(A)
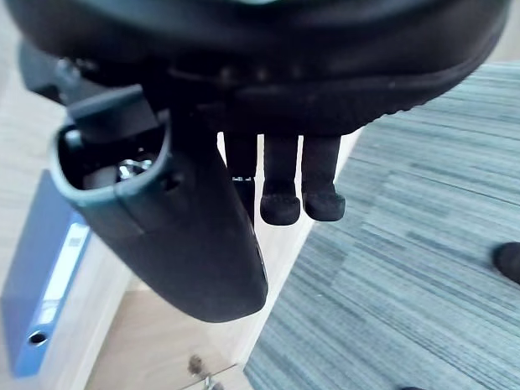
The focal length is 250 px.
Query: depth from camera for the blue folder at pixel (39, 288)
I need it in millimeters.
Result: 421mm
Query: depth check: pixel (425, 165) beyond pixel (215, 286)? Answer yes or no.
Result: yes
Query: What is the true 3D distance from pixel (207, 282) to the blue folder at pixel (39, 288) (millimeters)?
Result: 499mm
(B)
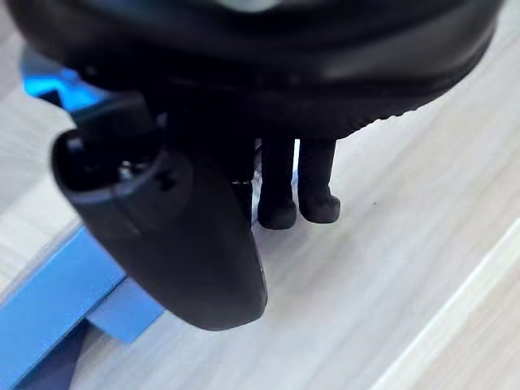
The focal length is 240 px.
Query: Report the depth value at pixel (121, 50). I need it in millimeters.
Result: 42mm
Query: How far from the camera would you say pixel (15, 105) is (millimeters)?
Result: 369mm
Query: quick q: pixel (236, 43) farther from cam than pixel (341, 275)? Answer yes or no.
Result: no
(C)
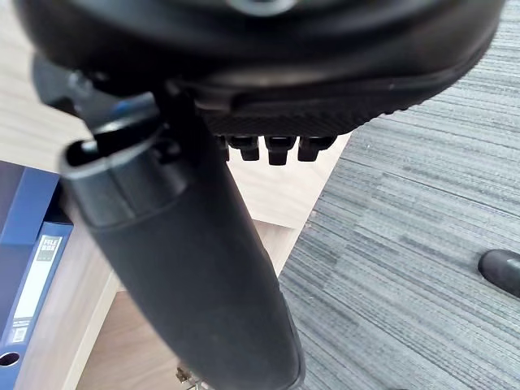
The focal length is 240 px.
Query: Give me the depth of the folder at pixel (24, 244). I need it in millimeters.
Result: 315mm
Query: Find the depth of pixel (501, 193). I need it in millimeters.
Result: 456mm
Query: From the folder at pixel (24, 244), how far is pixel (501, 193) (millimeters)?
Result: 776mm
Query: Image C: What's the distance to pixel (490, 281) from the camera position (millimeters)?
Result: 438mm
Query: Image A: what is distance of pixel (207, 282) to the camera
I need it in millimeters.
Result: 87mm
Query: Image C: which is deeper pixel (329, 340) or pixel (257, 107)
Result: pixel (329, 340)
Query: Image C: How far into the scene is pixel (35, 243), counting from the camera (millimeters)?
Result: 327mm
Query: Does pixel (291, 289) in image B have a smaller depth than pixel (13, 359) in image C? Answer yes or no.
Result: yes
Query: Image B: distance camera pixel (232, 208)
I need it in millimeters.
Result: 66mm
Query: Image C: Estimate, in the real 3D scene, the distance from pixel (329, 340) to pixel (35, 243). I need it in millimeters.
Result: 587mm
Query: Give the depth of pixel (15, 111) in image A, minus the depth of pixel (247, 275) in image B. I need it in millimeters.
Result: 399mm
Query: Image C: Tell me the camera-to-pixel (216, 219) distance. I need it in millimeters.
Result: 63mm
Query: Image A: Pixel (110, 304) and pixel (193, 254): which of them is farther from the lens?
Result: pixel (110, 304)
